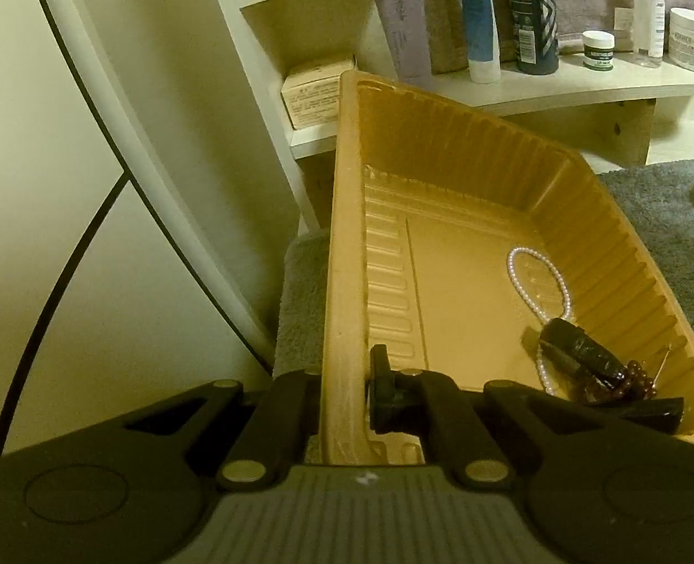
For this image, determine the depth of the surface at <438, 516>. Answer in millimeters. Around 50 mm.
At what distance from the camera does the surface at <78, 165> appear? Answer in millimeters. Around 290 mm.
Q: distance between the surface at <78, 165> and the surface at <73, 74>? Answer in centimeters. Around 8.6 cm.
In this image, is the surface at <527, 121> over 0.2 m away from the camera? Yes.
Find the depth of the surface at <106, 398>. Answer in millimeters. Around 292 mm.
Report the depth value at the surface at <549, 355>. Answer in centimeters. Around 21.4 cm.
